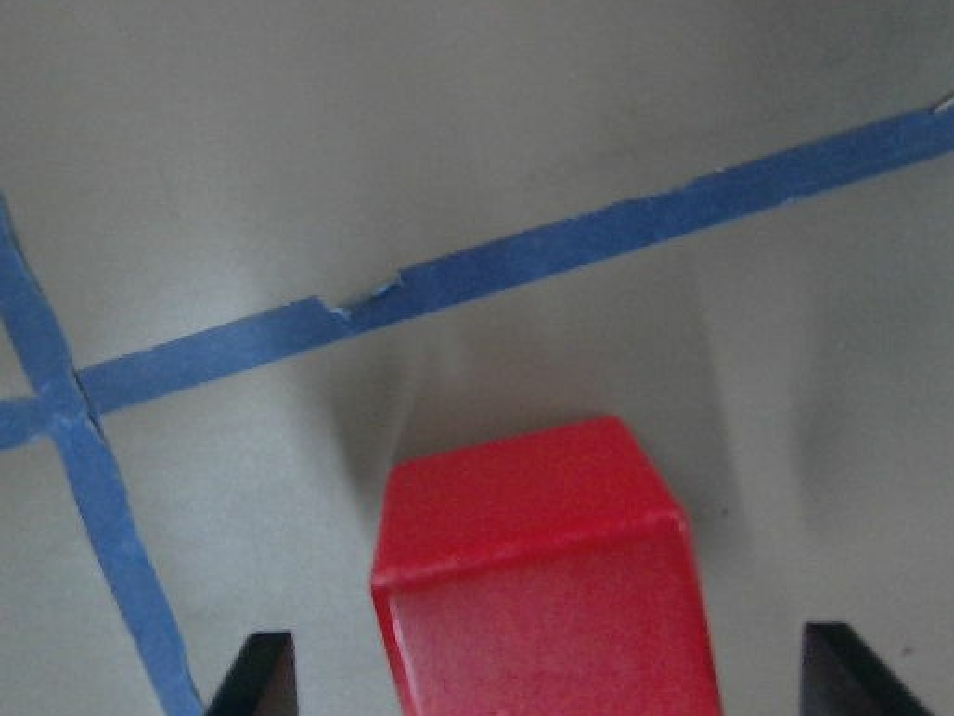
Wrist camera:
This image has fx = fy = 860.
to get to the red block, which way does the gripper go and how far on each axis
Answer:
Left 0.3 cm; up 2.3 cm; back 3.0 cm
